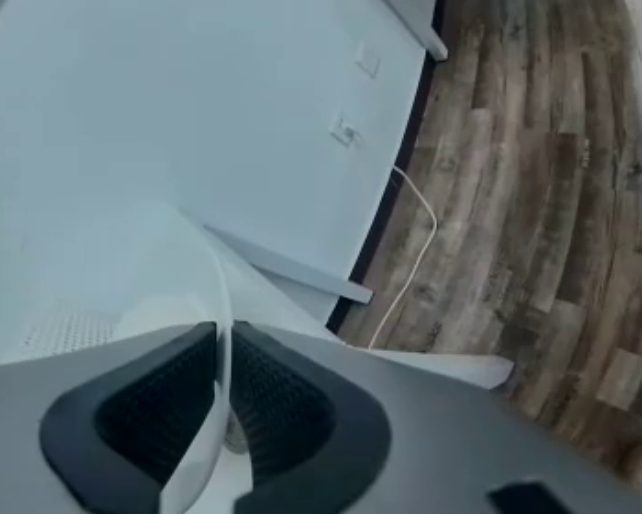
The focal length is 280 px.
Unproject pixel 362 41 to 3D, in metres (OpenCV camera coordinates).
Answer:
(0.181, -0.672, 0.747)

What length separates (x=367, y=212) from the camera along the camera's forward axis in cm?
94.7

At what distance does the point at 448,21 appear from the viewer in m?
0.97

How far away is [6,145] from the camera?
0.911 feet

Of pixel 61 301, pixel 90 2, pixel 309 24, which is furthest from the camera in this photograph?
pixel 309 24

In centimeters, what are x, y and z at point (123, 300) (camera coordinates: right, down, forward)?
(-44.4, 12.7, 55.1)

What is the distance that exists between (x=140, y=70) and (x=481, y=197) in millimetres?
990

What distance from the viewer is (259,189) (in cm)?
68.0

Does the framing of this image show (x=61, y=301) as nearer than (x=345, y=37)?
Yes

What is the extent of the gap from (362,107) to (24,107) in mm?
919

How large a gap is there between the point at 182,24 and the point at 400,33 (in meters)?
0.82

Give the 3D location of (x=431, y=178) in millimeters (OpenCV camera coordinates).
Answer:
(387, -246, 944)

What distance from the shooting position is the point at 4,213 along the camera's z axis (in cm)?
32.0

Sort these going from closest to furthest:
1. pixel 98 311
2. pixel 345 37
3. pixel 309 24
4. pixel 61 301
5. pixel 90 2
pixel 90 2, pixel 61 301, pixel 98 311, pixel 309 24, pixel 345 37

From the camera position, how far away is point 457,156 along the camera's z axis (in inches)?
35.64

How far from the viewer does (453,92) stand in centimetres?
94.3

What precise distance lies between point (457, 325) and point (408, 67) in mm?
882

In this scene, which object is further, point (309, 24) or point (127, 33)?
point (309, 24)

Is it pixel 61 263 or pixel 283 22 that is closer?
pixel 61 263

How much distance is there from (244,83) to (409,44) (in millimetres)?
746

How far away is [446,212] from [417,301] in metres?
0.29

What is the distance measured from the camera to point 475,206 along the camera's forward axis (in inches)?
33.14

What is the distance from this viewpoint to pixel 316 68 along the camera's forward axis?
67.4 cm
